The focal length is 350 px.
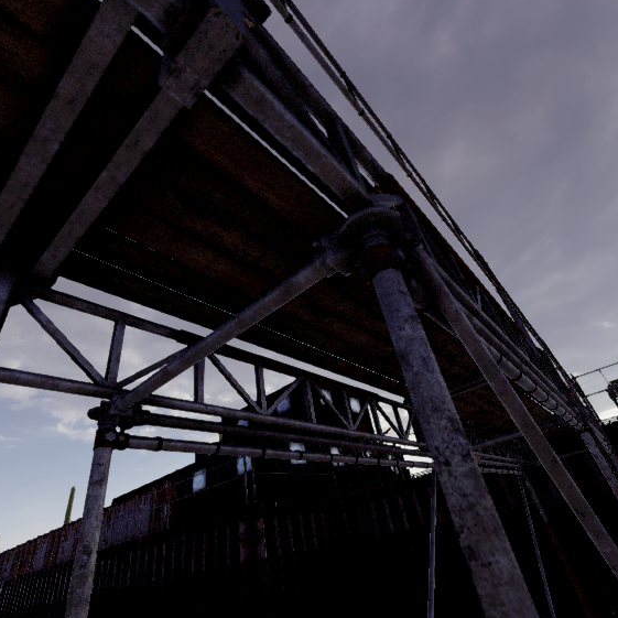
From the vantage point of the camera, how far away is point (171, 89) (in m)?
0.61

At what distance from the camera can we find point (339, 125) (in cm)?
117

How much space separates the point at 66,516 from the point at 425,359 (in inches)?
2154

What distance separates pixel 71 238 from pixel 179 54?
3.83 ft

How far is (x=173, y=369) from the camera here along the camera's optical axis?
54.3 inches

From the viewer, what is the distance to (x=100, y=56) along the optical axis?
96 centimetres

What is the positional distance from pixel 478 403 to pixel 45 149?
204 inches

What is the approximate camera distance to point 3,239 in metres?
1.40

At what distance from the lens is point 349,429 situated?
9.86 feet

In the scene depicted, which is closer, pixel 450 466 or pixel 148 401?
pixel 450 466

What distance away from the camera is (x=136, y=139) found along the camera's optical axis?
3.80 feet

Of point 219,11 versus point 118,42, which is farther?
point 118,42

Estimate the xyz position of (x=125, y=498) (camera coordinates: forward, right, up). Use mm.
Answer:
(17927, -9228, -9532)

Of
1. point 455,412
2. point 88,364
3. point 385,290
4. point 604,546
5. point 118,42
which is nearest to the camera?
point 455,412

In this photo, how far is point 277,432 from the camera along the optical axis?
95.0 inches

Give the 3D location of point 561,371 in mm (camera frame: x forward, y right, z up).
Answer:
(6632, 4765, -1184)

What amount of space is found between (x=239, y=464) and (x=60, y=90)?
46.3ft

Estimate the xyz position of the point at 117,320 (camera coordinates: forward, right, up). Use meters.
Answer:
(1.86, -1.01, -0.06)

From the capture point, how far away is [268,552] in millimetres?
9031

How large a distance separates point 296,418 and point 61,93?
15517mm

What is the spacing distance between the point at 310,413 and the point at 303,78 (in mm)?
2231

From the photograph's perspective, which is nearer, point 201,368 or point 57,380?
point 57,380

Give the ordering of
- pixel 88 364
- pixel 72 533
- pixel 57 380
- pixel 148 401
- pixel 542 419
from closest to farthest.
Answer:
pixel 57 380 → pixel 88 364 → pixel 148 401 → pixel 542 419 → pixel 72 533
